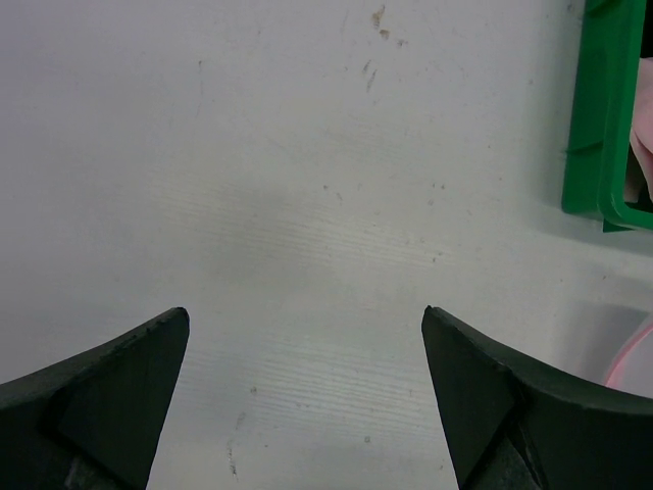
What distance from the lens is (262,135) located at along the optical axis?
288 mm

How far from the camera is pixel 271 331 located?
0.929 ft

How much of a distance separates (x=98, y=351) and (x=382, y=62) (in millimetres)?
288

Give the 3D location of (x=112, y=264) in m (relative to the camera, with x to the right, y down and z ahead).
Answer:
(-0.147, 0.011, 0.263)

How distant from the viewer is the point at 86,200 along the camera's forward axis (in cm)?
26.2

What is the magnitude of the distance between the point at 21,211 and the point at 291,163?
0.585ft

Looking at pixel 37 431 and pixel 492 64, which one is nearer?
pixel 37 431

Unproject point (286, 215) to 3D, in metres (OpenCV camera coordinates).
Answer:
(-0.034, -0.023, 0.289)

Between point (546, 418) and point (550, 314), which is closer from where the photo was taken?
point (546, 418)

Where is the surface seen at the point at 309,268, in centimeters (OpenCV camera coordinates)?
(-1.7, 1.5, 29.1)

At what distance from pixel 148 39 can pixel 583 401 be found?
0.319m

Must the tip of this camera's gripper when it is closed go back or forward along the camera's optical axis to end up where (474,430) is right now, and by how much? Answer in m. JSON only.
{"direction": "back", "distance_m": 0.047}

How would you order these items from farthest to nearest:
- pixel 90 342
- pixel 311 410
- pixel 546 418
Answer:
pixel 311 410 → pixel 90 342 → pixel 546 418

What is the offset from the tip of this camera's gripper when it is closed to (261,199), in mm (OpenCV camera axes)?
(-43, -59, 138)

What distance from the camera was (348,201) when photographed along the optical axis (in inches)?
11.78

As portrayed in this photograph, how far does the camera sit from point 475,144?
1.065ft

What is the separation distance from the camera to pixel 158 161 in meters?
0.272

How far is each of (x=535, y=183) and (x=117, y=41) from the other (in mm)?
337

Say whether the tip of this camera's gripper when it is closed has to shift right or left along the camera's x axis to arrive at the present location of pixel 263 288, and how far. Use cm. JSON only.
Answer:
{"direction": "left", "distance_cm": 4.1}

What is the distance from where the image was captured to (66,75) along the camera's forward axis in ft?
0.861

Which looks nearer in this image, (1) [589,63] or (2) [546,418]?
(2) [546,418]

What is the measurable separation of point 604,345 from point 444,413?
0.298 metres

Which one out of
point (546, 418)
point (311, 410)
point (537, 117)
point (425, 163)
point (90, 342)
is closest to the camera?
point (546, 418)

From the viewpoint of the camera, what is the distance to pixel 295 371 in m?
0.285

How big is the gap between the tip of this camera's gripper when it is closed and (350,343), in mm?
155

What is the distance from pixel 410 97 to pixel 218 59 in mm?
148

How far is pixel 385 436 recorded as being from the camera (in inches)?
11.69
